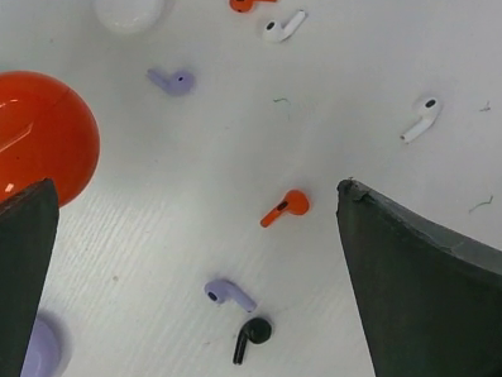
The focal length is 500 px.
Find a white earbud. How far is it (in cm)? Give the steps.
Location: (428, 108)
Edges: (410, 142), (433, 97)
Size in the image = sqrt((433 - 410)^2 + (142 - 97)^2) = 51 px
Physical size: about 3.1 cm
Distance = focal length * physical size / size in the image = 500 * 3.1 / 51 = 30.4 cm
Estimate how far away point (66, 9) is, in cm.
35.2
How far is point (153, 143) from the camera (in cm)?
33.1
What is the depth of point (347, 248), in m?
0.141
